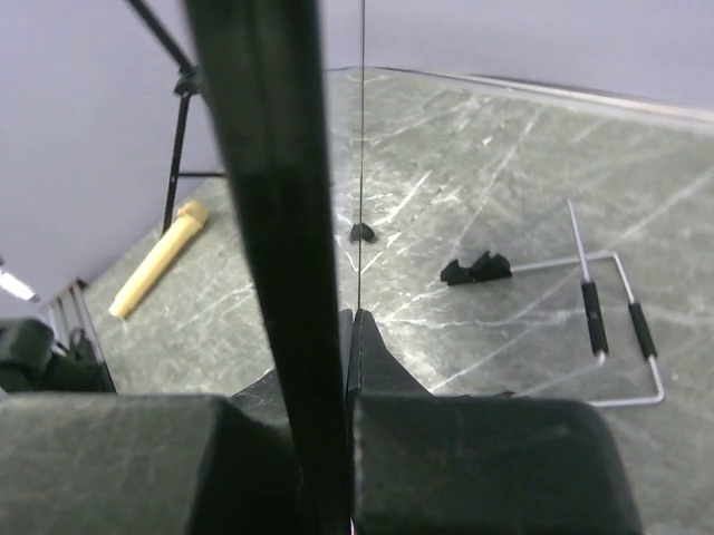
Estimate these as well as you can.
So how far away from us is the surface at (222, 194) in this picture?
The distance from the camera to the surface at (222, 194) is 83.3cm.

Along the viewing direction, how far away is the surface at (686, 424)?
The surface at (686, 424) sits 32.9cm from the camera.

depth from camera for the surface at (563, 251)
The surface at (563, 251) sits 45.9cm from the camera.

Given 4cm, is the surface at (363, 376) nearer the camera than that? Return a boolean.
False

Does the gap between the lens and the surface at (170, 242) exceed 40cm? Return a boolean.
True

